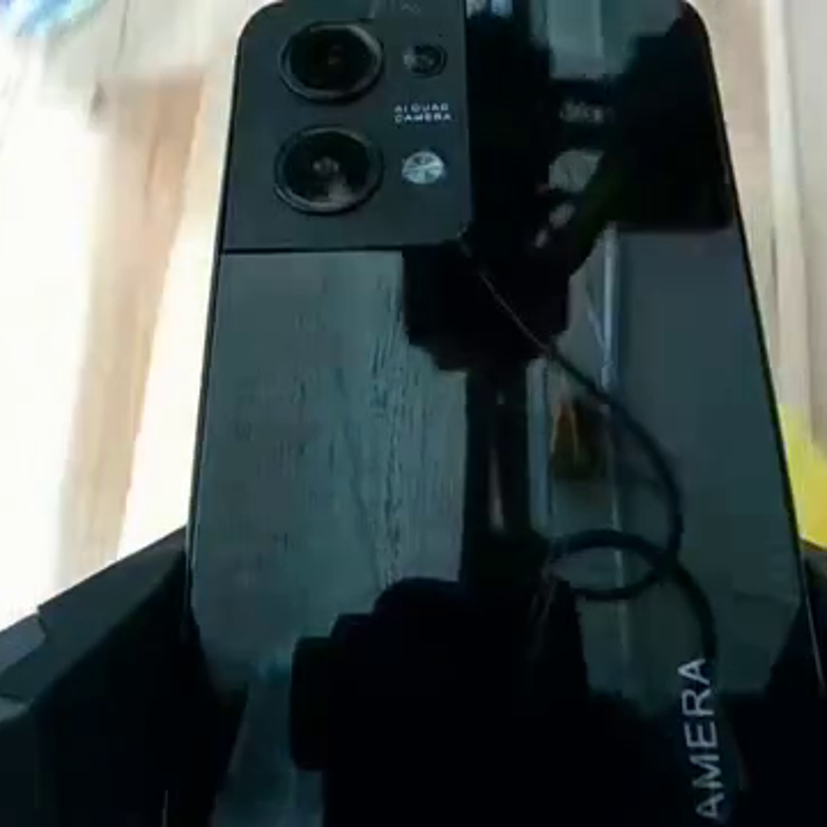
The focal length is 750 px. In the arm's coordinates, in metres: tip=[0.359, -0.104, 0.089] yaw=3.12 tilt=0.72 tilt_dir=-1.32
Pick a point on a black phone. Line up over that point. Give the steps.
Black phone: pixel (460, 391)
Going straight down, the gripper lands at: (477, 551)
Offset right in the picture ≈ 0.003 m
Offset up in the picture ≈ 0.014 m
Picture right, in the arm's axes = (cos(yaw), sin(yaw)) = (cos(3.12), sin(3.12)) = (-1.000, 0.022)
Picture up, in the arm's axes = (-sin(yaw), cos(yaw)) = (-0.022, -1.000)
Move = offset right × picture right + offset up × picture up = 0.003 × (-1.000, 0.022) + 0.014 × (-0.022, -1.000) = (-0.003, -0.014) m
Target = tip + move = (0.359, -0.104) + (-0.003, -0.014) = (0.356, -0.118) m
Length of the move = √((-0.003)² + (-0.014)²) = 0.014 m
Already lined up (within 0.02 m)? 0.014 < 0.02, so yes
